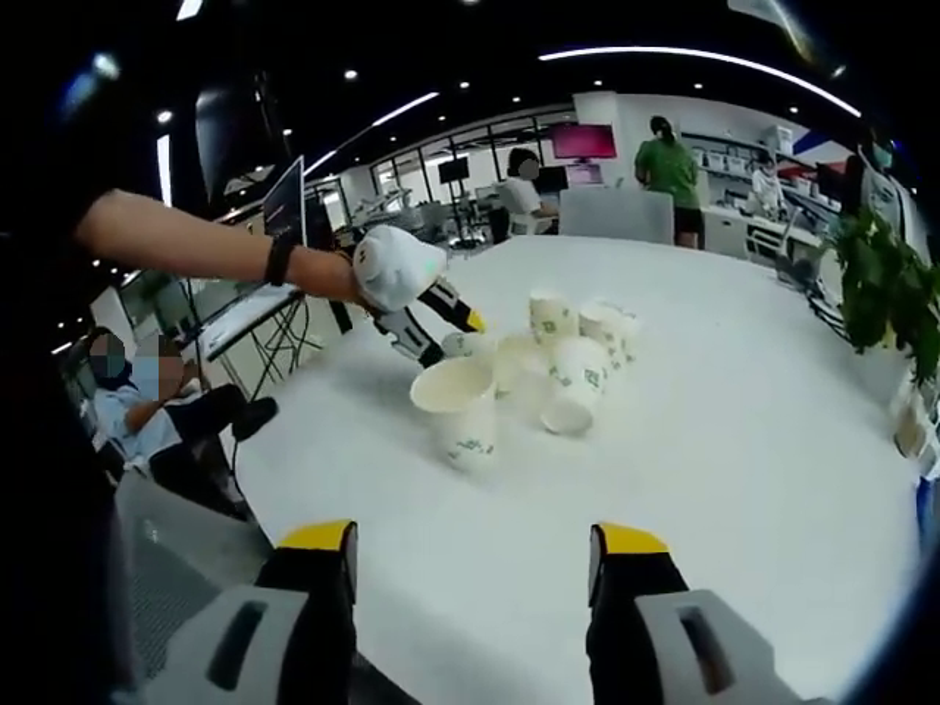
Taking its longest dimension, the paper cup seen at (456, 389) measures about 10 centimetres.
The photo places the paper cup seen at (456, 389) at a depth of 28 centimetres.
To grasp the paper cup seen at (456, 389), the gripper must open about 6 centimetres.
